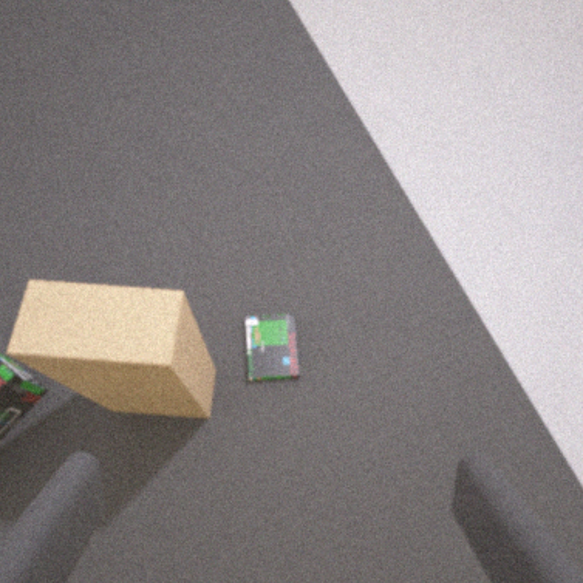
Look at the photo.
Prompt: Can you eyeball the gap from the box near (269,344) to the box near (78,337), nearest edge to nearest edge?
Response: 29 millimeters

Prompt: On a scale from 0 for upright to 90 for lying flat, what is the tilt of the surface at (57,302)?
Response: 90 deg

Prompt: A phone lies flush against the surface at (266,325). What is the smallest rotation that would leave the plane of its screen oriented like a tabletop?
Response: 0 deg

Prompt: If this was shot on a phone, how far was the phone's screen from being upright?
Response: 64 deg

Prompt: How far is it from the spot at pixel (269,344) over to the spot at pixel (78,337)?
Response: 195 millimeters

